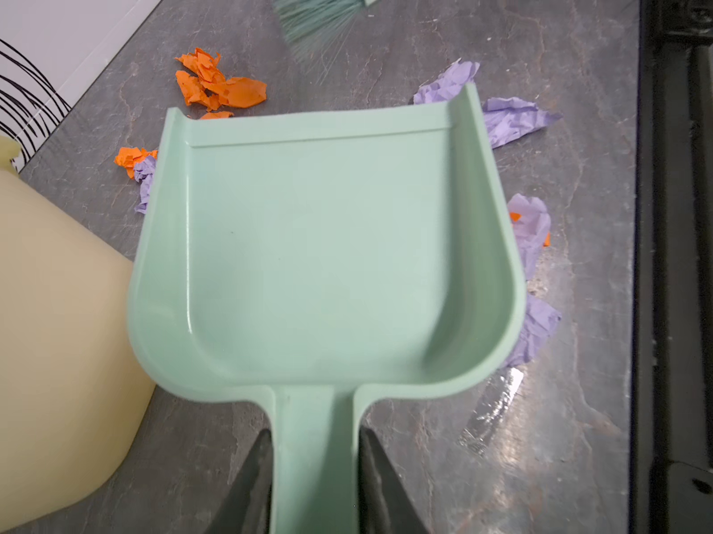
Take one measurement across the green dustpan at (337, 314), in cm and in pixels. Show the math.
True size ≈ 13.2 cm
Opposite edges: (129, 332), (524, 299)
Size in the image = √((524 - 129)² + (332 - 299)²) = 396 px
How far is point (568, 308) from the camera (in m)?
0.25
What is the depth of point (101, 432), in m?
0.21
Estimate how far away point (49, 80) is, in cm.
45.2
